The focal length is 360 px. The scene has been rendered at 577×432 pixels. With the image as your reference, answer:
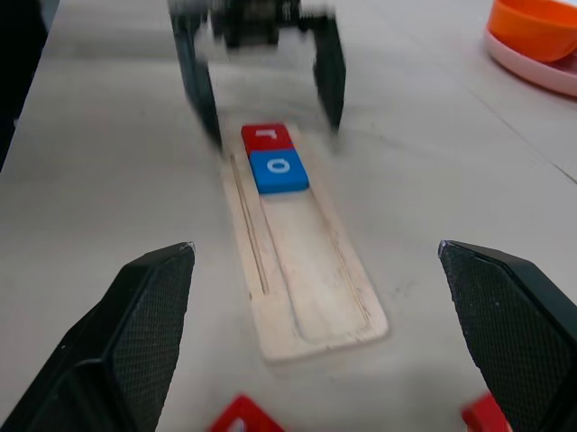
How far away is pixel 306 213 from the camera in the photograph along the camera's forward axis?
206mm

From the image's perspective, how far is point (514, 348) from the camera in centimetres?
7.0

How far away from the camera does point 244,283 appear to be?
17.3 centimetres

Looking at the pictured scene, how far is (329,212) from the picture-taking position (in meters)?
0.208

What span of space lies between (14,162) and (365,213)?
215 mm

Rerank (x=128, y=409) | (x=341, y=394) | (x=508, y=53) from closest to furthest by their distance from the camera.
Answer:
(x=128, y=409), (x=341, y=394), (x=508, y=53)

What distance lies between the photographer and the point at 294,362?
0.148m

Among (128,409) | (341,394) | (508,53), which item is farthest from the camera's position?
(508,53)

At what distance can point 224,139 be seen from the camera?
0.245 meters

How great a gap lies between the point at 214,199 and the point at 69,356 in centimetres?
15.6

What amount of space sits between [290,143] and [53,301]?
159mm

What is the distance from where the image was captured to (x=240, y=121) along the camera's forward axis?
0.858 ft

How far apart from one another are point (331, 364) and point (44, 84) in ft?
0.970

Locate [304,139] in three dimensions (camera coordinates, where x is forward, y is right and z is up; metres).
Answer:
(0.256, 0.015, 0.055)

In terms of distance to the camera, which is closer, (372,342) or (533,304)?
(533,304)

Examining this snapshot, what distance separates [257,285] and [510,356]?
0.115m

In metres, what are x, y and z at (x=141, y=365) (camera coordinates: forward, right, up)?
(0.065, -0.026, -0.028)

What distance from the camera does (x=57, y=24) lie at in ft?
1.149

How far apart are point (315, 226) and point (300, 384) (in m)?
0.085

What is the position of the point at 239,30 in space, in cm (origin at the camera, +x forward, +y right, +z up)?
(21.9, -2.8, 11.5)

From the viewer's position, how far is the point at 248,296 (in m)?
0.168

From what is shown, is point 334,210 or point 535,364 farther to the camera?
point 334,210
